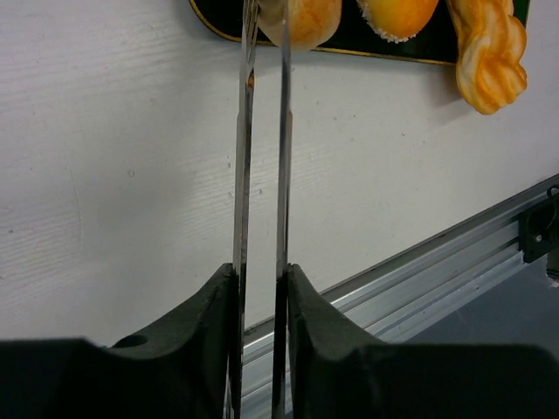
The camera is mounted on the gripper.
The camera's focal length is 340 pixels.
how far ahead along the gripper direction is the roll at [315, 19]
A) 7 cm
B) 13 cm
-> B) 13 cm
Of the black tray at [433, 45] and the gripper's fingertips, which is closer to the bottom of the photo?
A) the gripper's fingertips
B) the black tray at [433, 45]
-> A) the gripper's fingertips
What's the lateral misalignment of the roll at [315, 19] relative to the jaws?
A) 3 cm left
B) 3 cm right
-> B) 3 cm right
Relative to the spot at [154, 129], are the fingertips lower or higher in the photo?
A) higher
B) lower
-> B) lower
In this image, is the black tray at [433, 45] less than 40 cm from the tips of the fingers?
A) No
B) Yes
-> B) Yes
